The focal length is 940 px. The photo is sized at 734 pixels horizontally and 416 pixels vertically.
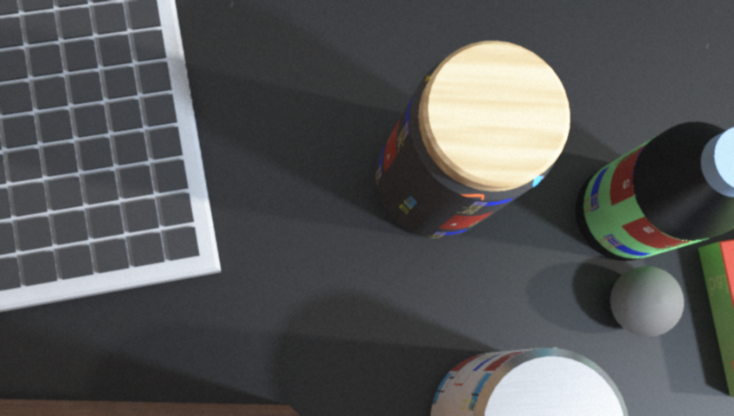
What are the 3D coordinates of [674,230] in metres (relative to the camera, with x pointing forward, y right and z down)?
(0.457, 0.150, 0.011)

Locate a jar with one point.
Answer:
[472,139]

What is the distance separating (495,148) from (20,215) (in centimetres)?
26.2

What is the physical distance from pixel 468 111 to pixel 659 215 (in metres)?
0.120

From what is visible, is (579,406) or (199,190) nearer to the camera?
(579,406)

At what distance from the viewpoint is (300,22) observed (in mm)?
556

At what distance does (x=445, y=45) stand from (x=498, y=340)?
178 millimetres

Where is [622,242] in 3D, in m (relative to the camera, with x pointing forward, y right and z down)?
(0.514, 0.140, 0.019)

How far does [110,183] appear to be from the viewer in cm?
51.0

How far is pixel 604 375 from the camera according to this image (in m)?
0.430

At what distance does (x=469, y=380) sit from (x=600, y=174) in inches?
5.88

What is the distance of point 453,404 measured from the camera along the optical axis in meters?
0.467

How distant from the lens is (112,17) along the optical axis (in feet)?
1.725

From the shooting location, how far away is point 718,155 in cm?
41.7

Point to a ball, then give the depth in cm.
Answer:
(647, 301), 51.2 cm

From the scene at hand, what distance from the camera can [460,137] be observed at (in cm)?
40.2

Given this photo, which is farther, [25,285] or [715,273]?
[715,273]

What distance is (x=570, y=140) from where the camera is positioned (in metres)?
0.563

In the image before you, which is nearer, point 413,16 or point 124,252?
point 124,252
